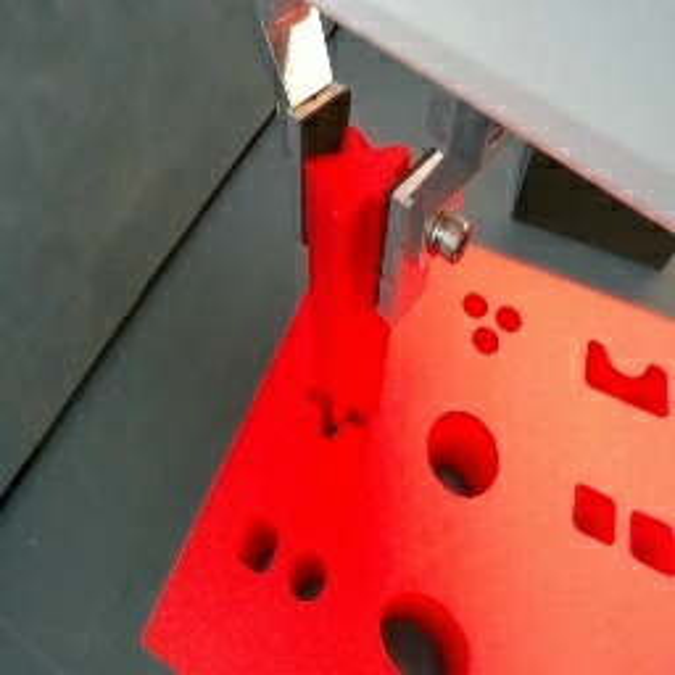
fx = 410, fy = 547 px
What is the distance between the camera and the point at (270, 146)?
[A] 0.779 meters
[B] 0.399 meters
B
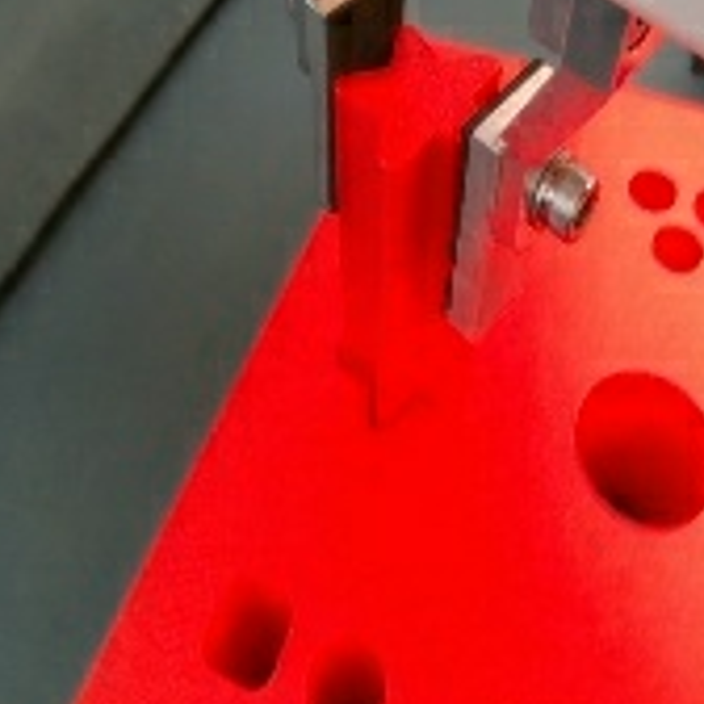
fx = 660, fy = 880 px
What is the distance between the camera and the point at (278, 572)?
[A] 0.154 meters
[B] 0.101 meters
A
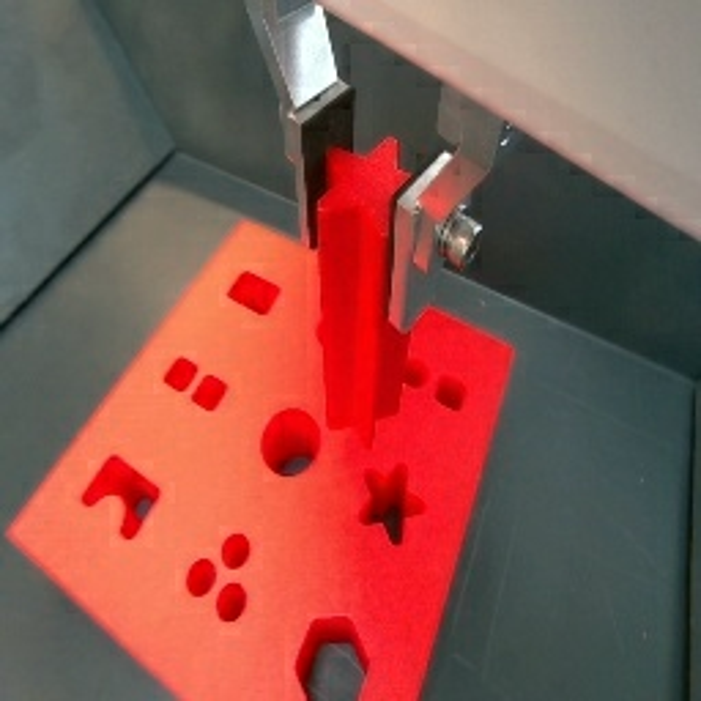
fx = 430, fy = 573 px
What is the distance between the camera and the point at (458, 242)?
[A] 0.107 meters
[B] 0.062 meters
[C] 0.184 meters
A
